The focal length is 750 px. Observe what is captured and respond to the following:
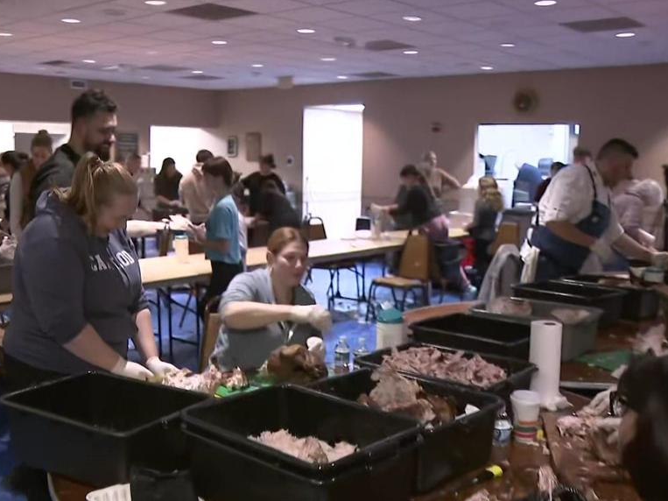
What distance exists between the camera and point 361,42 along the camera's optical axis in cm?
723

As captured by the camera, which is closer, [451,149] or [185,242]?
[185,242]

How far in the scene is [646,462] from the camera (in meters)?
1.04

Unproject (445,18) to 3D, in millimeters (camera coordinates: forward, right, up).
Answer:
(5917, 870, 1819)

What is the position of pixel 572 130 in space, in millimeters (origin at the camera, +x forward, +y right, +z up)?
(10173, 3180, 1600)

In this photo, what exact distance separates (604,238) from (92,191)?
9.66 feet

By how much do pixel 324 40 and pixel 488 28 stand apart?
61.1 inches

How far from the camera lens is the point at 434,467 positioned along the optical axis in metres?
1.49

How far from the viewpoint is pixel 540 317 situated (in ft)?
8.76

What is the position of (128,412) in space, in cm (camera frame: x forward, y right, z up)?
(173, -48, -38)

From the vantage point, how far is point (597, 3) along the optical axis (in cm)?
536

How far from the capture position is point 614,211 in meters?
4.13

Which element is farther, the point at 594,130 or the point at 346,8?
the point at 594,130

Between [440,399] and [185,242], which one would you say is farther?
[185,242]

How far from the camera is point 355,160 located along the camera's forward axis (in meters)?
14.6

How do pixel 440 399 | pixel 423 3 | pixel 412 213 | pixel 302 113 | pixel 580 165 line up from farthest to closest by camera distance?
pixel 302 113
pixel 412 213
pixel 423 3
pixel 580 165
pixel 440 399

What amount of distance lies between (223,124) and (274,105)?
129 centimetres

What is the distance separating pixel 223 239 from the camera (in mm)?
4429

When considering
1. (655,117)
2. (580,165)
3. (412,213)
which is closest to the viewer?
(580,165)

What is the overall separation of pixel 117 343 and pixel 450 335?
3.25 ft

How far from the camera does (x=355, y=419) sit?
5.15 ft

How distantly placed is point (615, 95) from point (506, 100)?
4.55 feet

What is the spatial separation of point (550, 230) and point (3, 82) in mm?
8910
